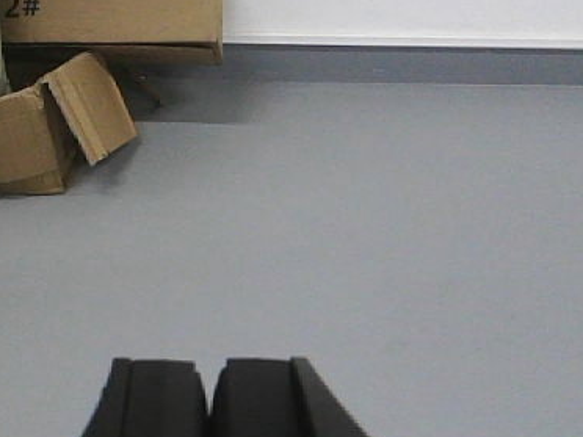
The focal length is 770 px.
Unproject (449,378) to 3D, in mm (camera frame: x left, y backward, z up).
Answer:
(-260, -1339, -267)

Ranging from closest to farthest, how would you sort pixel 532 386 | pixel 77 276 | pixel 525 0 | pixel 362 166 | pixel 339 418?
pixel 339 418 < pixel 532 386 < pixel 77 276 < pixel 362 166 < pixel 525 0

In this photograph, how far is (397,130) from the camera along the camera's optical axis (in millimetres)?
1970

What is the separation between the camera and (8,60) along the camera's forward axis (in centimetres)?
176.2

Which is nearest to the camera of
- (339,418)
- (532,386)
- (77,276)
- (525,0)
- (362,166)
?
(339,418)

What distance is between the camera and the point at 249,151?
1.87m

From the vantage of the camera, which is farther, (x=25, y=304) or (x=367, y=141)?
(x=367, y=141)

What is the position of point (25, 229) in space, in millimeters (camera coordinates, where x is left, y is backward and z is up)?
(558, -1589, -23)

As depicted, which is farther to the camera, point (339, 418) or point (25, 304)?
point (25, 304)

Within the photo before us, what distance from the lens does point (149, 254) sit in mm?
1546

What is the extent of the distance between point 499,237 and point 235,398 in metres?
1.59

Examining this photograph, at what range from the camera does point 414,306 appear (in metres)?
1.47

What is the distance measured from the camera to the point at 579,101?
2.12 metres

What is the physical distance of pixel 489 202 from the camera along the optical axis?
1.74m

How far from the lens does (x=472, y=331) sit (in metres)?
1.43

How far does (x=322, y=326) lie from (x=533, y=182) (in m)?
0.69

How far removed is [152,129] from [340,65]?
55.7 cm

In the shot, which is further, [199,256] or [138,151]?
[138,151]

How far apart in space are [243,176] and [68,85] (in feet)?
1.45

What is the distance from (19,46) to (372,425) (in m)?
1.16

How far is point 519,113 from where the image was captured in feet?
6.75

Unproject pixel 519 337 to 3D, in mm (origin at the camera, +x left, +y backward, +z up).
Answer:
(-397, -1425, -210)

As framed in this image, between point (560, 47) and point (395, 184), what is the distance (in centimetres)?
67.8
